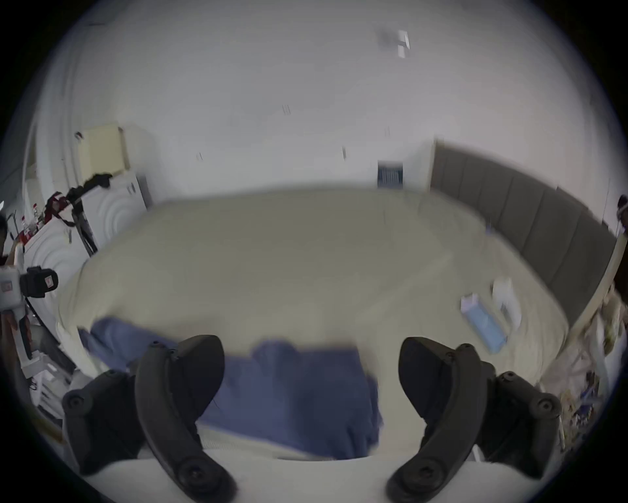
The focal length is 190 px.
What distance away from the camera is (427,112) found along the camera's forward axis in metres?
0.833

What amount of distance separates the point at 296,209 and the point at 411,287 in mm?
732

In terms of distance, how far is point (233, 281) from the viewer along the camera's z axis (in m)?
0.489

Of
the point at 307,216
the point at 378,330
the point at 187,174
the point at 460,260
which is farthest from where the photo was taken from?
the point at 187,174

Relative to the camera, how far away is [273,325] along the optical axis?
0.371 m

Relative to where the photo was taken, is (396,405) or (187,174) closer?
(396,405)

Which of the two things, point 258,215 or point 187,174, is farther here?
point 187,174

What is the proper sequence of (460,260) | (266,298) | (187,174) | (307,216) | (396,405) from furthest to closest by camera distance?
(187,174) → (307,216) → (460,260) → (266,298) → (396,405)

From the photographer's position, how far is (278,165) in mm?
1067

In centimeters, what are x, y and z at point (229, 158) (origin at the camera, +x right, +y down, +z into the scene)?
(-54.9, -61.2, 103.3)

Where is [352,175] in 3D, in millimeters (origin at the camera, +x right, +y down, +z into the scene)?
(242, -482, 1097)

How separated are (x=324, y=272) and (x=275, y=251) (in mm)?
203

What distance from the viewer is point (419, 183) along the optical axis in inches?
43.05

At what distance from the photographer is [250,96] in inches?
32.79

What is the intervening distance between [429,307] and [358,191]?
91.0 centimetres

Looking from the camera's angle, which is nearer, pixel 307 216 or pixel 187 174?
pixel 307 216

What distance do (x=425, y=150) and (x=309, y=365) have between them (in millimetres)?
1335

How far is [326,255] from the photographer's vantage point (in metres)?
0.604

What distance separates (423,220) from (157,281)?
117.4 cm

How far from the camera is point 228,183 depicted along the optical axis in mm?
1120

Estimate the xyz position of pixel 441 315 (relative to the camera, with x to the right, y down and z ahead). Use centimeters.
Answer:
(30.9, 15.4, 36.7)

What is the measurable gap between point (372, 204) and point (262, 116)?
2.790 feet

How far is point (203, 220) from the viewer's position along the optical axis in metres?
0.915
